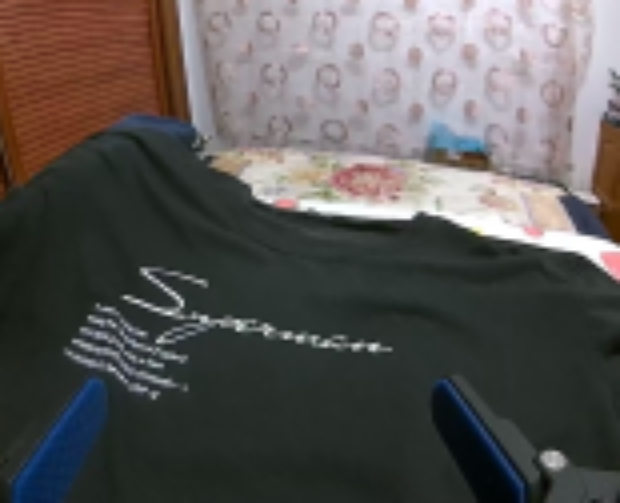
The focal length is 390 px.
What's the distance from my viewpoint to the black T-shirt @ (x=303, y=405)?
8.1 inches
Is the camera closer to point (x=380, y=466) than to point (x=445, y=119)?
yes
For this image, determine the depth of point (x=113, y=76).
40.0 inches
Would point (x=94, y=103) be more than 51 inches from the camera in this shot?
no
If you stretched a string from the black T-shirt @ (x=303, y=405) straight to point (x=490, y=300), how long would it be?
6.6 inches
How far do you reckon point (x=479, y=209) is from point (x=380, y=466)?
41.6 inches
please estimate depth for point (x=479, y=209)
42.6 inches
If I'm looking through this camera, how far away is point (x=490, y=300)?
10.8 inches
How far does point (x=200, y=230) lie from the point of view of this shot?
14.0 inches
